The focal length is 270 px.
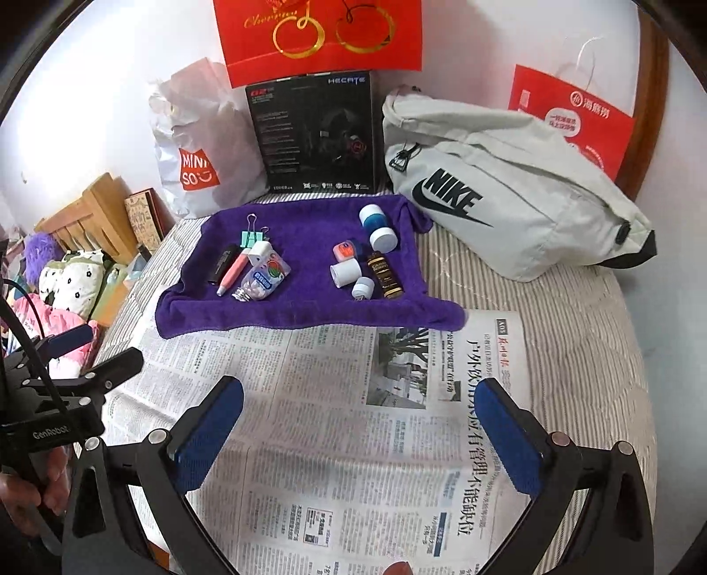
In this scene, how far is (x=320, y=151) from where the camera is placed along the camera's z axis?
0.419 metres

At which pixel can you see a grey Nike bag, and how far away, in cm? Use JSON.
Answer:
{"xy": [507, 189], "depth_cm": 27.4}

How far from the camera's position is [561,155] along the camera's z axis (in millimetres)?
216

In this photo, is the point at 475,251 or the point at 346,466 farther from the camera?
the point at 475,251

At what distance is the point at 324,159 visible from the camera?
43.1cm

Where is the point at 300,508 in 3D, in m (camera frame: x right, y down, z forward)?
(-0.054, 0.189, 0.191)

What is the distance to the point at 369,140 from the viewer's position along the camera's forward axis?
0.391 metres

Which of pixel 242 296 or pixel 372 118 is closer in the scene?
pixel 242 296

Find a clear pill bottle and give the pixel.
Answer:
(261,278)

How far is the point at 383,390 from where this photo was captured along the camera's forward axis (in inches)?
10.54

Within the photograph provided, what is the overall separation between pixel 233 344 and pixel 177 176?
35.7cm

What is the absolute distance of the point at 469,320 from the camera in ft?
0.990

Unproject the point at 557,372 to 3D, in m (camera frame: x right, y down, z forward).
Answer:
(0.239, 0.086, 0.256)

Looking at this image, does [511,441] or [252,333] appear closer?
[511,441]

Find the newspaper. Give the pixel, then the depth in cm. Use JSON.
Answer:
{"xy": [353, 442], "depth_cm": 23.4}

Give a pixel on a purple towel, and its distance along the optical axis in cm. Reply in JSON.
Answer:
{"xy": [309, 309], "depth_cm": 29.4}

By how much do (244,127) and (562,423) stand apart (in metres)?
0.650

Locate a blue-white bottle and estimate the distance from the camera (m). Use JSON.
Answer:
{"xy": [376, 227], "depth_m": 0.368}

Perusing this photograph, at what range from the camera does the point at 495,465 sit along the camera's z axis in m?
0.194

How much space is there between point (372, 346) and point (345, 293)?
3.09 inches

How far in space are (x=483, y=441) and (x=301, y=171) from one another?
0.501 m

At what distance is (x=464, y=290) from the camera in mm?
338

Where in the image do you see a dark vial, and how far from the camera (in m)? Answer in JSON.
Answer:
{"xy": [385, 273], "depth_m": 0.340}
